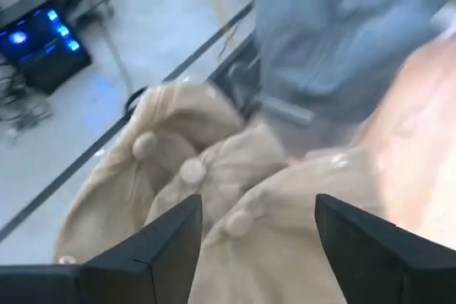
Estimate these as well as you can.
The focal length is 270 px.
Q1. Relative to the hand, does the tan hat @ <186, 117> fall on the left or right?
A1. left

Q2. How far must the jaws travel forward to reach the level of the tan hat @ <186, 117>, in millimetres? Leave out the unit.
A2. 69

